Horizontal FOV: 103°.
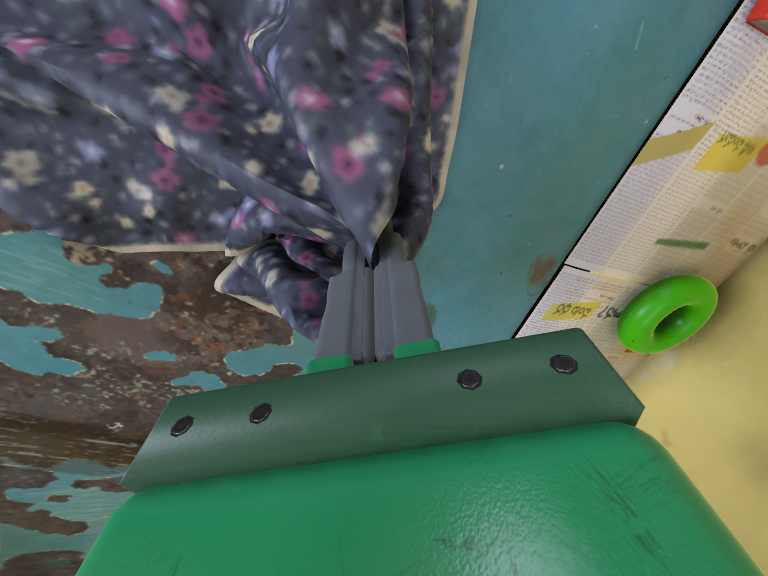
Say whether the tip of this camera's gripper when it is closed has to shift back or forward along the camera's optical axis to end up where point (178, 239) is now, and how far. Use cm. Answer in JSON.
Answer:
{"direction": "forward", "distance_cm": 6.6}

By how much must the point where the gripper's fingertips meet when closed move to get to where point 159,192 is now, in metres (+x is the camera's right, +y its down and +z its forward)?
(-0.142, -0.048, 0.046)

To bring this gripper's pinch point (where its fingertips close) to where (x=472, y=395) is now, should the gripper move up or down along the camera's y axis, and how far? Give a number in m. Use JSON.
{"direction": "down", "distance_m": 0.034}

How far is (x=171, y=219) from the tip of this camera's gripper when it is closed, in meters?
0.154

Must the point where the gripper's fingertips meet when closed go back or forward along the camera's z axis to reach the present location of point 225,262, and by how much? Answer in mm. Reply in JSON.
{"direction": "forward", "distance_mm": 87}

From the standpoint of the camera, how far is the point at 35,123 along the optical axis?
17.2 cm

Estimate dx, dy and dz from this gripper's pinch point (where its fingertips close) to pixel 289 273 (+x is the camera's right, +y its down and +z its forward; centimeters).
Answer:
(-5.6, 0.5, 4.0)

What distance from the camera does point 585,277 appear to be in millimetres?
321

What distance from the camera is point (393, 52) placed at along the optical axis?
0.456ft

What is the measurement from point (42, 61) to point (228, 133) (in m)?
0.085

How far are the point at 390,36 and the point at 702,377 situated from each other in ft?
1.675

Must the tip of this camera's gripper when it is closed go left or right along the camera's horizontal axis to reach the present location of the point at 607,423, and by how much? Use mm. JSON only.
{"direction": "right", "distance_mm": 39}

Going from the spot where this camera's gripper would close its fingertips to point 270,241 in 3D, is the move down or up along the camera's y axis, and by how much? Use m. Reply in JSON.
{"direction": "up", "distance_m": 0.020}

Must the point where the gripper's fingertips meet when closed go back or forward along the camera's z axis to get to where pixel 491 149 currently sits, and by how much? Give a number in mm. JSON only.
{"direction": "forward", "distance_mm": 81}

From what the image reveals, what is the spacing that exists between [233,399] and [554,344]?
0.228 ft

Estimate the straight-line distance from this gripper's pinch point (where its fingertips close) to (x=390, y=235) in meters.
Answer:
0.018

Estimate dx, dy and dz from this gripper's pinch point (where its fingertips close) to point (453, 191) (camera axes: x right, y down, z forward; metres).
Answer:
(0.058, -0.064, 0.094)

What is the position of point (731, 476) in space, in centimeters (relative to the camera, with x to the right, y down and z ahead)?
(39.0, 21.2, 34.6)

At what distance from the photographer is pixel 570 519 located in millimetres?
40

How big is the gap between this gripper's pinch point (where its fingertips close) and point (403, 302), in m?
0.058
